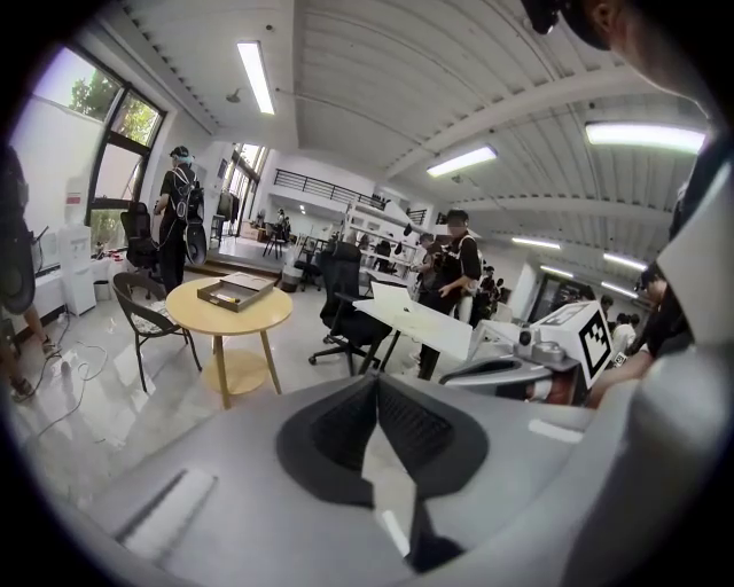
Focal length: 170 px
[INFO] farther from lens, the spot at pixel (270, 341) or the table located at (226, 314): The spot at pixel (270, 341)
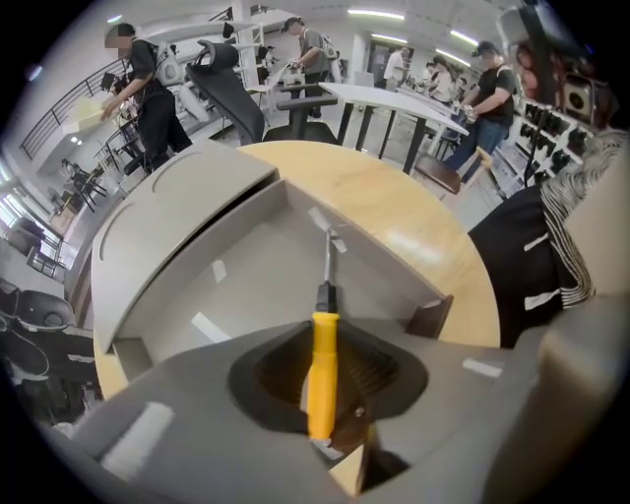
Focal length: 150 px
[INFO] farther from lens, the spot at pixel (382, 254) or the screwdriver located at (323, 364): The spot at pixel (382, 254)
